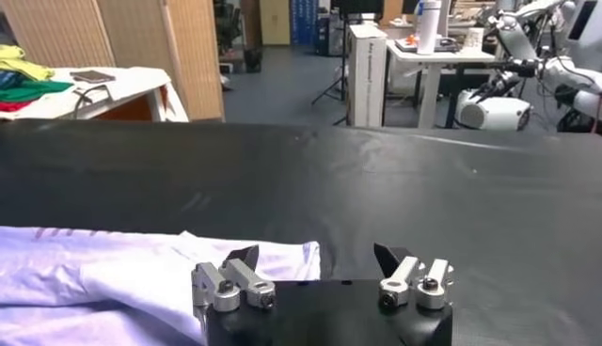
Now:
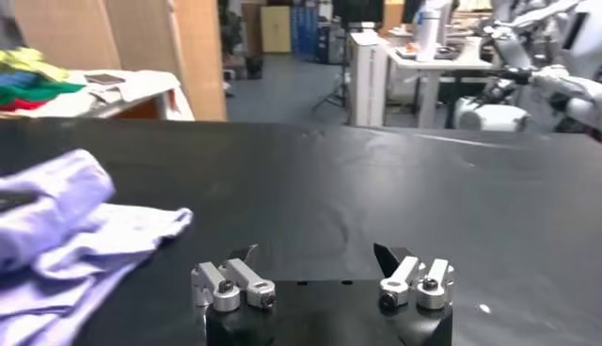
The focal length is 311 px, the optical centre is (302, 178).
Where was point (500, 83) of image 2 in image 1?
[504, 75]
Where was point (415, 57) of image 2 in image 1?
[415, 50]
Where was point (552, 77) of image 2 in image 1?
[558, 69]
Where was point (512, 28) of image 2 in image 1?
[516, 18]
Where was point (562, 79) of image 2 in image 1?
[569, 71]
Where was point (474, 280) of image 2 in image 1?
[477, 313]
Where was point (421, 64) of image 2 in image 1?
[422, 57]
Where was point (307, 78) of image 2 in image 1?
[306, 71]
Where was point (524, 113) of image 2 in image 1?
[527, 105]
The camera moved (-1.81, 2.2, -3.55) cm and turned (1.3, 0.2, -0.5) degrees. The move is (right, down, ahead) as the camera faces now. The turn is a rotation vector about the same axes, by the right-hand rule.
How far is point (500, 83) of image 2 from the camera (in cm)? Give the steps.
In image 1: (504, 75)
Lens distortion: small
Without the rotation = (504, 75) rotated by (-1.3, -0.2, 0.5) degrees = (502, 85)
Shift in x = 502 - 500 = 2 px, too small to triangulate
Depth by eye: about 184.5 cm
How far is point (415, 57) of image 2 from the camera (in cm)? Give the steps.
In image 1: (415, 50)
Lens distortion: small
Without the rotation = (415, 50) rotated by (-1.3, -0.2, 0.5) degrees = (414, 59)
Shift in y = 59 - 57 = 2 px, too small to triangulate
Depth by eye: about 135.0 cm
